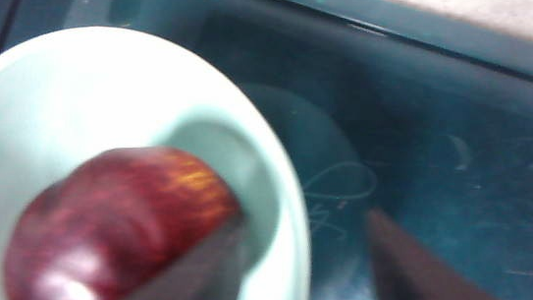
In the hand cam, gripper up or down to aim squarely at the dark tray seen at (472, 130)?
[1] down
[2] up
2
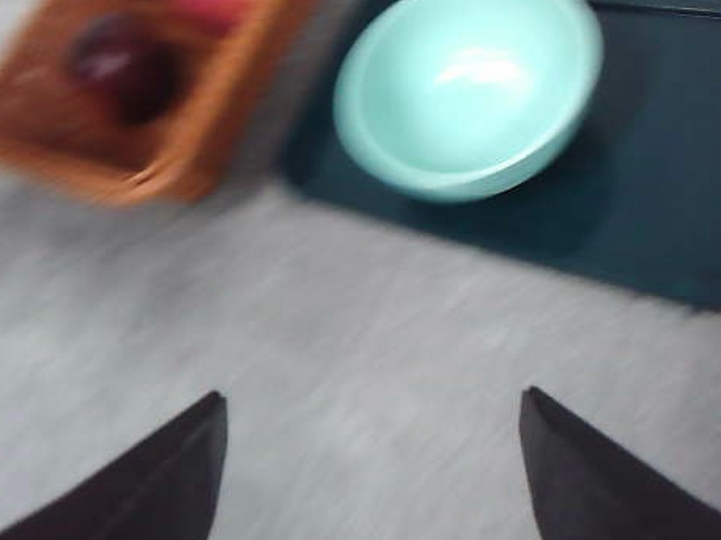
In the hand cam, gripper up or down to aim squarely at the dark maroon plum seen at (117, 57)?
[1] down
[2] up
2
